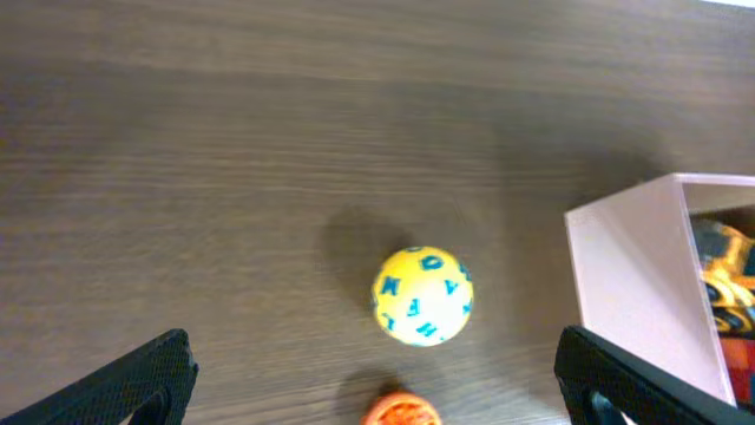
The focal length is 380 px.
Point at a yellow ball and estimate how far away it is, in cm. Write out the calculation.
Position in the image: (424, 296)
Opposite edges: (372, 296), (473, 296)
Span in the image = 473 - 372 = 101 px
Actual span ≈ 6.5 cm
Distance = focal length * actual span / span in the image = 380 * 6.5 / 101 = 24.5 cm
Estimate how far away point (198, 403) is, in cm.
24.4
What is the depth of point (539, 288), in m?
0.321
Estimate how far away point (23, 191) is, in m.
0.252
